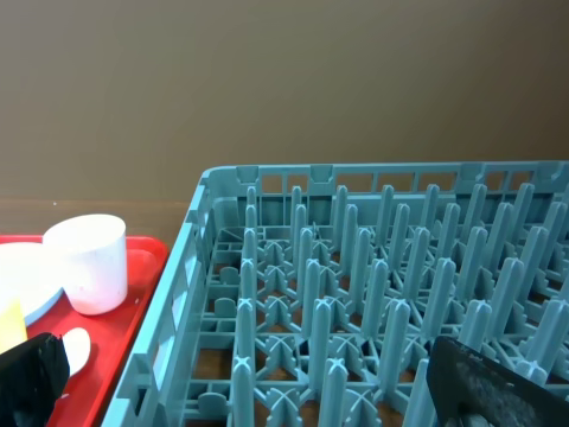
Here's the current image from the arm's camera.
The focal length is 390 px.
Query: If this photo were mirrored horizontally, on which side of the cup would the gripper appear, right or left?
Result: left
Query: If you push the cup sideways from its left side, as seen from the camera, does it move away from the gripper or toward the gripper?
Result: toward the gripper
